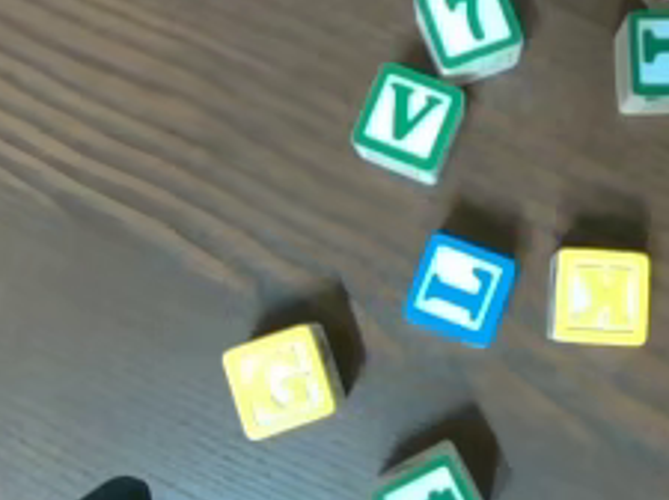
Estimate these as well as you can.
Width of the pale-yellow-topped cube at (x=286, y=385) please. Use cm. A rough figure will do. Around 3 cm.
For this image, determine the depth of the pale-yellow-topped cube at (x=286, y=385). Use cm. A rough figure will do. Around 31 cm.
